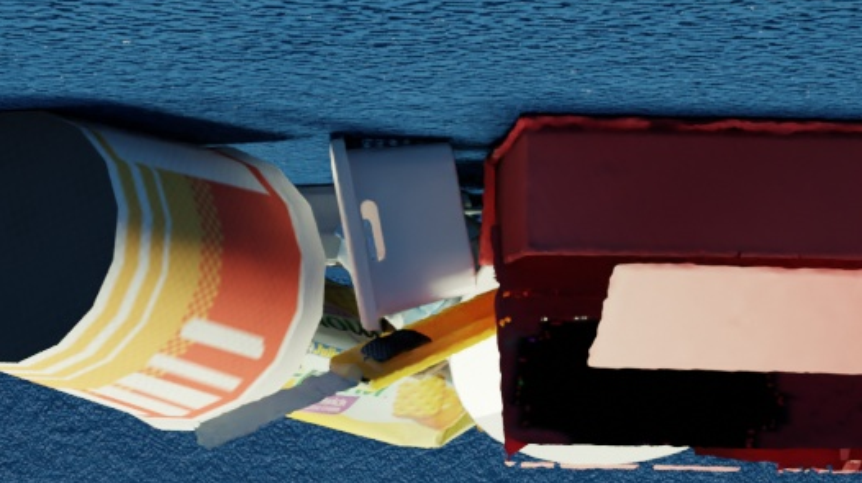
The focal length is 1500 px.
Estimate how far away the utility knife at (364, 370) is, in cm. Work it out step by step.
Edge pixels: (195, 433), (496, 314)
Physical size parallel to the image plane ≈ 13.3 cm
Size in pixels = √((496 − 195)² + (433 − 314)²) = 324 px
Depth = focal length × physical size ÷ size in pixels = 1500 × 13.3 ÷ 324 = 61.6 cm
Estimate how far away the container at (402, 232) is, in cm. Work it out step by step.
Edge pixels: (336, 135), (374, 328)
Physical size parallel to the image plane ≈ 8.7 cm
Size in pixels = √((374 − 336)² + (328 − 135)²) = 197 px
Depth = focal length × physical size ÷ size in pixels = 1500 × 8.7 ÷ 197 = 66.2 cm
